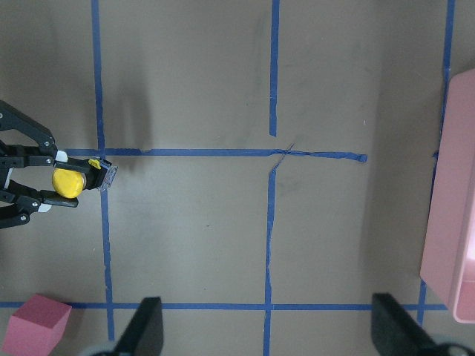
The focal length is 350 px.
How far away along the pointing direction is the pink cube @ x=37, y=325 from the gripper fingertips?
28.3 cm
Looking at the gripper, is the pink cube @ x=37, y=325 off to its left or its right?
left
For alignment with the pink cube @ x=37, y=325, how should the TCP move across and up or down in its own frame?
28.7 cm to the left; 17.2 cm down
